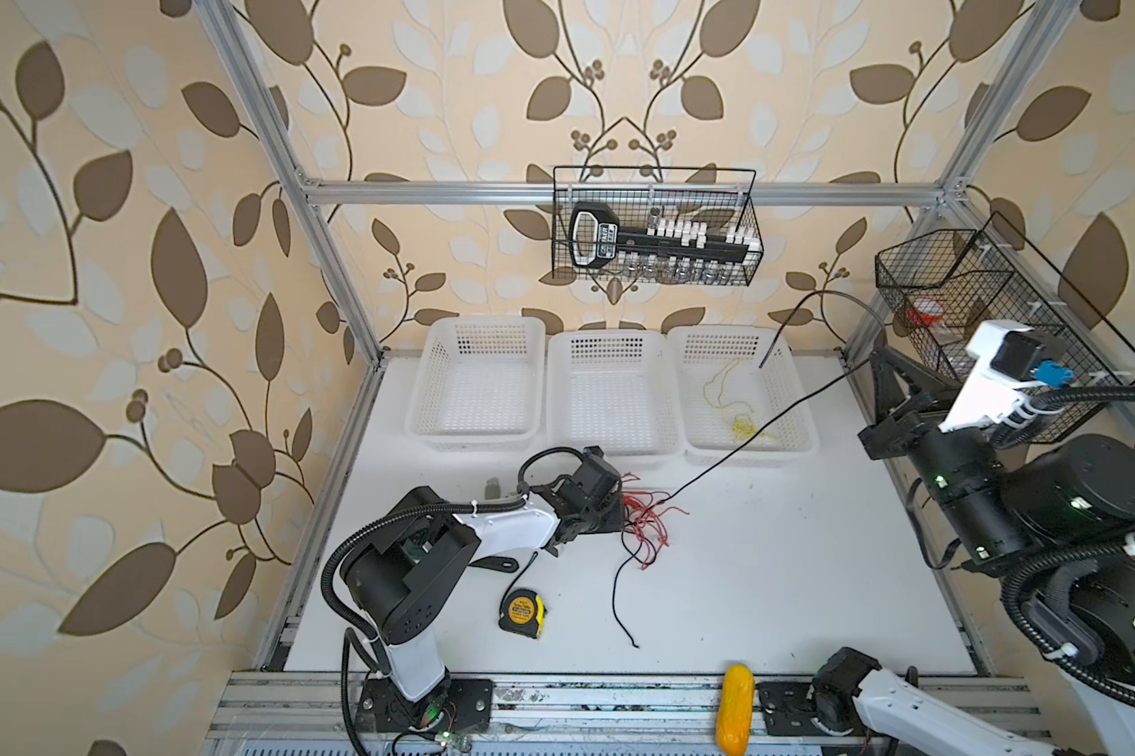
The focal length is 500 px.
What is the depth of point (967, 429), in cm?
41.3
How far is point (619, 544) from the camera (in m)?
0.913
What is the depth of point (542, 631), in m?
0.819
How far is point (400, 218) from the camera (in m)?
0.992
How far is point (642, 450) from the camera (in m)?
1.047
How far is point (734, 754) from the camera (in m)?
0.702
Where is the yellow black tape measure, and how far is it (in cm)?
(523, 612), 81.3 cm
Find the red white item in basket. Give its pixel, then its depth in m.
(927, 312), 0.814 m
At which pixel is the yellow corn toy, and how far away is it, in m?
(737, 693), 0.734 m
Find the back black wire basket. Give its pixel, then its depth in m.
(611, 225), 0.834 m
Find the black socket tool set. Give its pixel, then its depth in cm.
(597, 238), 85.6 cm
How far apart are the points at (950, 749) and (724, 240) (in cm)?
72.5
